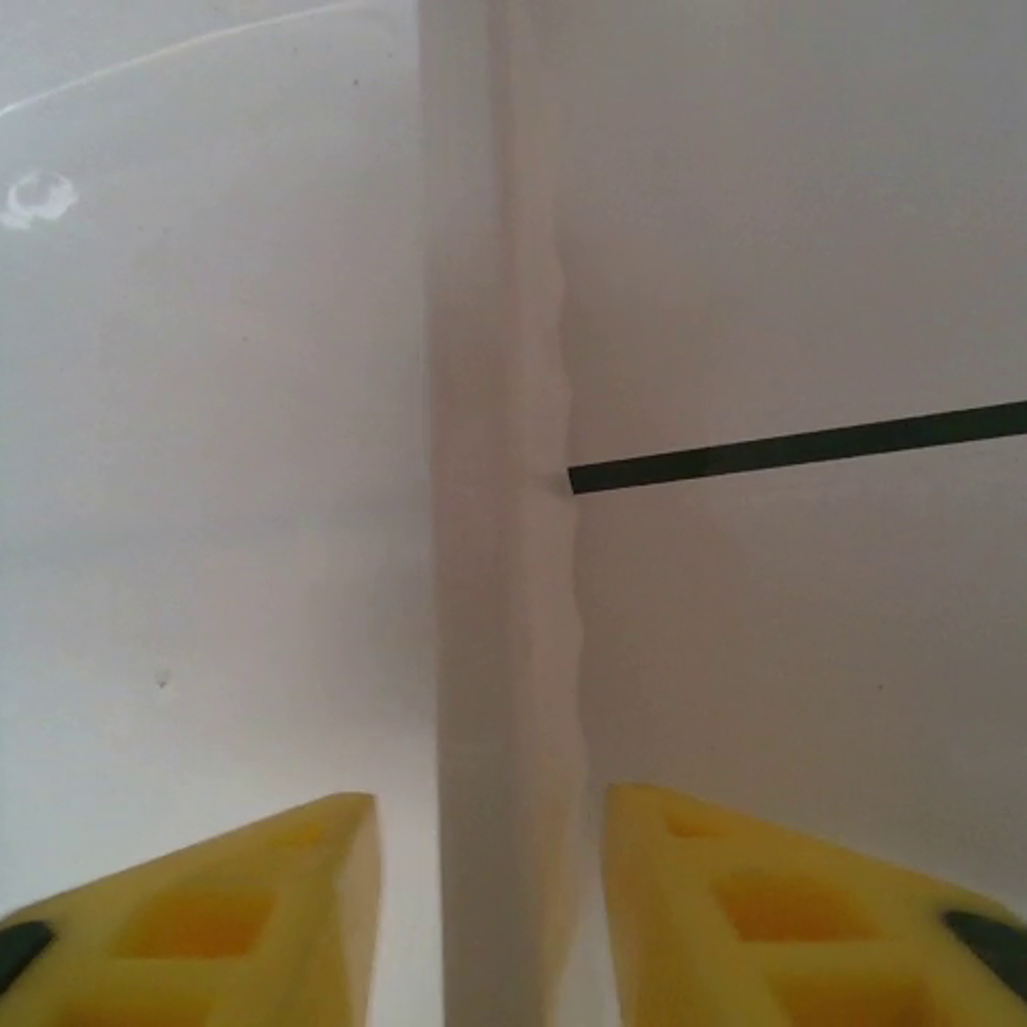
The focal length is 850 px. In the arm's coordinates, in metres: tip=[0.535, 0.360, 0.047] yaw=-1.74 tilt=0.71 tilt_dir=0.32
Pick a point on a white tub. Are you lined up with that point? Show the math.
White tub: pixel (108, 538)
Where the gripper would land if lowered vertically: (537, 807)
Error right in the picture ≈ -0.077 m
Error up in the picture ≈ 0.041 m
Picture right, in the arm's axes = (cos(yaw), sin(yaw)) = (cos(-1.74), sin(-1.74)) = (-0.168, -0.986)
Picture up, in the arm's axes = (-sin(yaw), cos(yaw)) = (0.986, -0.168)
Move = error right × picture right + error up × picture up = -0.077 × (-0.168, -0.986) + 0.041 × (0.986, -0.168) = (0.053, 0.069) m
Goal = tip + move = (0.535, 0.360) + (0.053, 0.069) = (0.588, 0.429) m
Length of the move = √(0.053² + 0.069²) = 0.087 m
Lined up (within 0.02 m)? 0.087 ≥ 0.02, so no
